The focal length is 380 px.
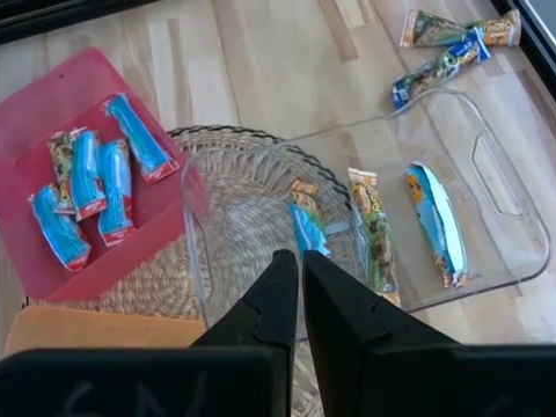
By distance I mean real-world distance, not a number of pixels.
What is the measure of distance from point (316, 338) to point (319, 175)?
334 mm

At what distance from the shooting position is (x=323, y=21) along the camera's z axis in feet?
1.646

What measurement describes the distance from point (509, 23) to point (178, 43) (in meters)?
0.413

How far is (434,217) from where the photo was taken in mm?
362

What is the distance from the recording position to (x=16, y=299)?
40.4 centimetres

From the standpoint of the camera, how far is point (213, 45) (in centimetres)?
50.6

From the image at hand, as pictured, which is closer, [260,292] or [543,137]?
[260,292]

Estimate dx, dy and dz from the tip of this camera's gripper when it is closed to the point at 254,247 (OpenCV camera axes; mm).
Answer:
(-33, 22, 283)

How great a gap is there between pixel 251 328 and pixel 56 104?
0.503 meters

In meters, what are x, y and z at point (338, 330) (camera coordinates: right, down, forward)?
(0.012, 0.023, 0.073)

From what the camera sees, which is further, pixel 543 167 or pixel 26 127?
pixel 26 127

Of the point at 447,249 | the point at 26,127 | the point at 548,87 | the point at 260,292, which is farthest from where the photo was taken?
the point at 26,127

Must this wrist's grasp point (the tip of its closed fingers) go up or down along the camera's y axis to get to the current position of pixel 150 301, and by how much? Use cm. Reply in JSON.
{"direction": "down", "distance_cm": 7.7}

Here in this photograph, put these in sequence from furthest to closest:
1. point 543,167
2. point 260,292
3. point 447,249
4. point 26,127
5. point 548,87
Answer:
point 26,127 > point 548,87 > point 543,167 > point 447,249 > point 260,292

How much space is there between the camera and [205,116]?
1.526 feet

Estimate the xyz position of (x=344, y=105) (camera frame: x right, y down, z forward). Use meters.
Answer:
(0.079, -0.122, 0.449)

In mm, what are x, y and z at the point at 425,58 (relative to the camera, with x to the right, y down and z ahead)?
(180, -183, 461)

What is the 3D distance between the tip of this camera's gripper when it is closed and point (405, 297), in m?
0.286

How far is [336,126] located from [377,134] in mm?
47

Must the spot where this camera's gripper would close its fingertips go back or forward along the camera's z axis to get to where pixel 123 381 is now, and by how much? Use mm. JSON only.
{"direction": "back", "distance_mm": 76}

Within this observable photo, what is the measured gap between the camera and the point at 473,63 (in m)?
0.451

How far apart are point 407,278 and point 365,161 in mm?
134

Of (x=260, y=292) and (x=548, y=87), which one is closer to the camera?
(x=260, y=292)

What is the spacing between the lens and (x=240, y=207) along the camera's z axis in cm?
41.0

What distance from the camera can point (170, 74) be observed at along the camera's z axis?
0.497 m

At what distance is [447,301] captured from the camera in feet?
1.175
